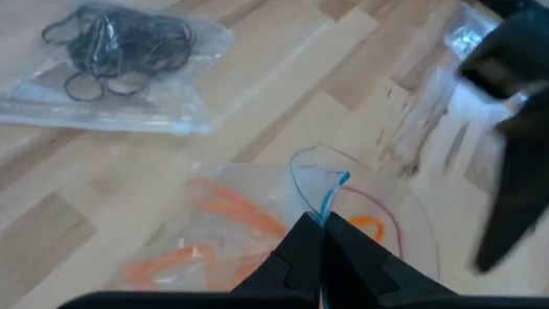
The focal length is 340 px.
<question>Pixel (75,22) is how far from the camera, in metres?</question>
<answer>0.306 metres</answer>
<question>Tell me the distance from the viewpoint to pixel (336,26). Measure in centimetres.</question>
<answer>41.8 centimetres</answer>
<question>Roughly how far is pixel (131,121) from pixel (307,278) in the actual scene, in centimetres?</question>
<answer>24.9 centimetres</answer>
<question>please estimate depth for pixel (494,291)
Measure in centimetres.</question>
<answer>29.4 centimetres</answer>
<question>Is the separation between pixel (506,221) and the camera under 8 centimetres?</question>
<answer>no</answer>
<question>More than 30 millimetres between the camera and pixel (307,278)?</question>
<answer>yes</answer>
